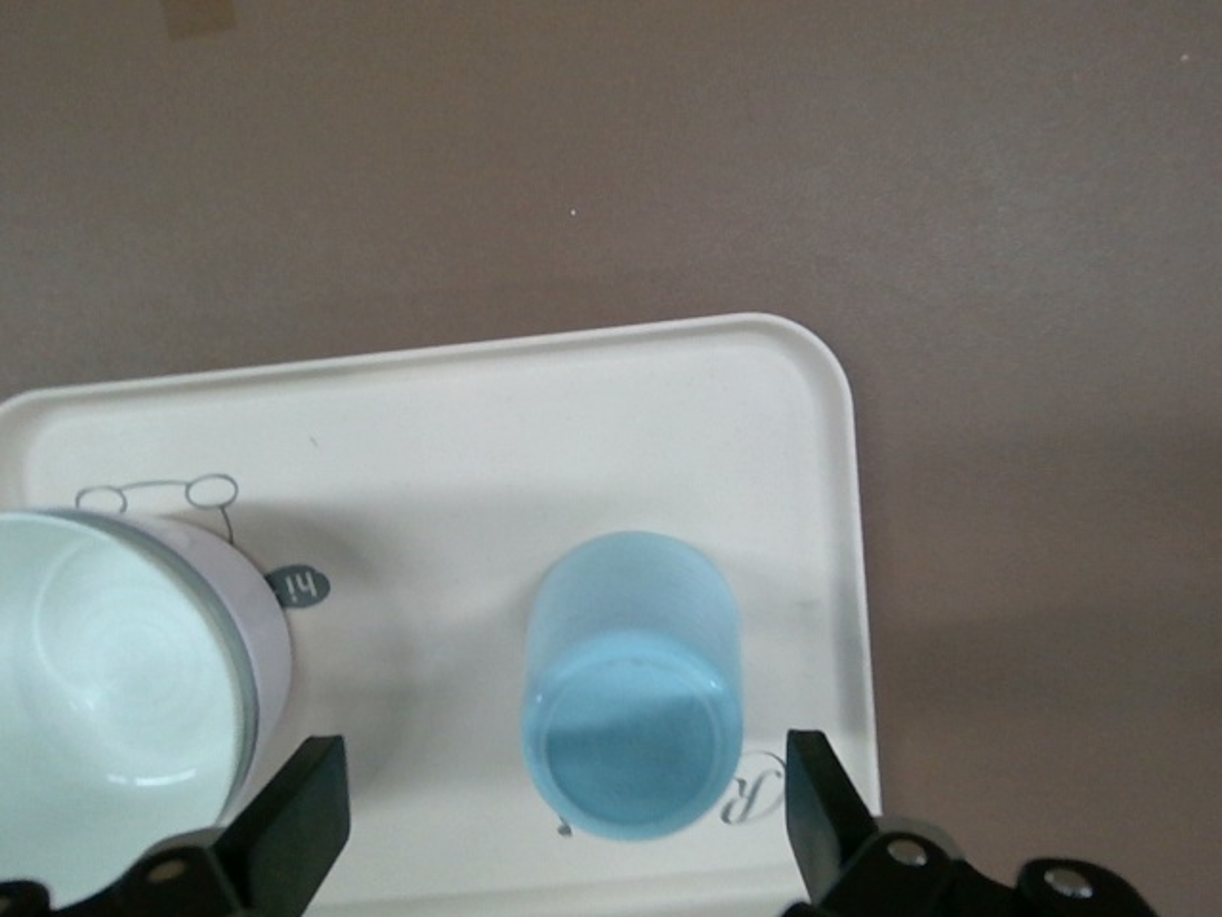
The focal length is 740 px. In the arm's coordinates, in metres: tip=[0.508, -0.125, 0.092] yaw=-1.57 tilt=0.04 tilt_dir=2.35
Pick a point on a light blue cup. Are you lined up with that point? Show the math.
Light blue cup: at (634, 658)
Going straight down, the gripper lands at: (577, 709)
Error right in the picture ≈ 0.014 m
Error up in the picture ≈ 0.012 m
Picture right, in the arm's axes = (cos(yaw), sin(yaw)) = (cos(-1.57), sin(-1.57)) = (0.001, -1.000)
Picture up, in the arm's axes = (-sin(yaw), cos(yaw)) = (1.000, 0.001)
Move = error right * picture right + error up * picture up = 0.014 * (0.001, -1.000) + 0.012 * (1.000, 0.001) = (0.012, -0.014) m
Goal = tip + move = (0.508, -0.125) + (0.012, -0.014) = (0.520, -0.139) m
Distance to move = sqrt(0.012^2 + (-0.014)^2) = 0.018 m
Lined up (within 0.02 m)? 0.018 < 0.02, so yes
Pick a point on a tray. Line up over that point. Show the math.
Tray: at (405, 491)
Going straight down, the gripper lands at: (577, 709)
Error right in the picture ≈ -0.067 m
Error up in the picture ≈ 0.043 m
Picture right, in the arm's axes = (cos(yaw), sin(yaw)) = (cos(-1.57), sin(-1.57)) = (0.001, -1.000)
Picture up, in the arm's axes = (-sin(yaw), cos(yaw)) = (1.000, 0.001)
Move = error right * picture right + error up * picture up = -0.067 * (0.001, -1.000) + 0.043 * (1.000, 0.001) = (0.043, 0.067) m
Goal = tip + move = (0.508, -0.125) + (0.043, 0.067) = (0.551, -0.058) m
Distance to move = sqrt(0.043^2 + 0.067^2) = 0.080 m
Lined up to begin with (within 0.02 m)? 0.080 >= 0.02, so no
